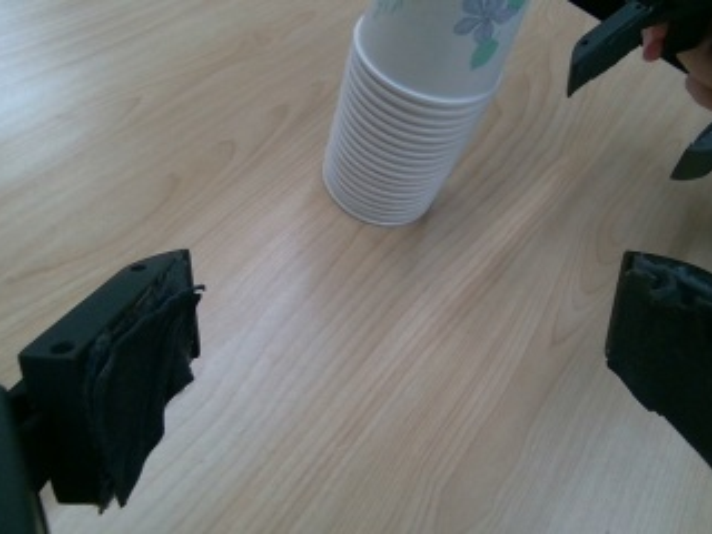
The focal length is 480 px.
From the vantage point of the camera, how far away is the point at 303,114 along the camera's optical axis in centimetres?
32.1

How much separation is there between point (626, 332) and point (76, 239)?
24.7 cm

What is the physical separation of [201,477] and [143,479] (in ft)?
0.07

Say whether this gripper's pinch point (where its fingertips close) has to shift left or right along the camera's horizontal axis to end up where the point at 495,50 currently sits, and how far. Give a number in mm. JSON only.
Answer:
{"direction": "right", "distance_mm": 47}

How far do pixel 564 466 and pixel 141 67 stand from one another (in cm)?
34.1

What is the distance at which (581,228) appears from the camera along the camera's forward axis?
1.055 feet

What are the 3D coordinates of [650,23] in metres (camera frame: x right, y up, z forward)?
(0.133, 0.110, 0.217)

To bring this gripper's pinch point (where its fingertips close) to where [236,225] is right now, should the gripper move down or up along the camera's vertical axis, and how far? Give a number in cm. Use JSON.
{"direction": "up", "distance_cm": 2.9}

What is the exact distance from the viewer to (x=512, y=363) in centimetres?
25.9

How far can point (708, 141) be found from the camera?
0.18 meters

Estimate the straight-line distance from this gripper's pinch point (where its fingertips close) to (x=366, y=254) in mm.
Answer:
162

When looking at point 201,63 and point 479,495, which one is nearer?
point 479,495

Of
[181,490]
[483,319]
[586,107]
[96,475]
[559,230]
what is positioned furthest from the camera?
[586,107]

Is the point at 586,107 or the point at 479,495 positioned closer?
the point at 479,495

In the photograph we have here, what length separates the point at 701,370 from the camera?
7.3 cm

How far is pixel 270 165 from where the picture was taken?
29.2cm

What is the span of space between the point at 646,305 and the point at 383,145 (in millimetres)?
173

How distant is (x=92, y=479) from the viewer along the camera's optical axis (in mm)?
68

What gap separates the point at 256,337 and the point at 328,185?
10.3cm

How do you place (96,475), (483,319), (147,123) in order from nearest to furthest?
(96,475) → (483,319) → (147,123)

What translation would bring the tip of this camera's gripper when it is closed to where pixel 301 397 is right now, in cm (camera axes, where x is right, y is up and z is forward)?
(-3.5, -5.5, 11.3)

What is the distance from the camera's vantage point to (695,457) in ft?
0.83

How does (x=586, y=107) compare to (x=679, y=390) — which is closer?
(x=679, y=390)

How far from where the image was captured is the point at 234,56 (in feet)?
1.10

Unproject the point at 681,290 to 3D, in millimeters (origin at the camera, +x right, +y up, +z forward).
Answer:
(52, -4, 77)

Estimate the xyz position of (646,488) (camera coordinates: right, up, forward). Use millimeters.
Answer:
(144, -110, 239)

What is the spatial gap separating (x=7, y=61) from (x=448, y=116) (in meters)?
0.27
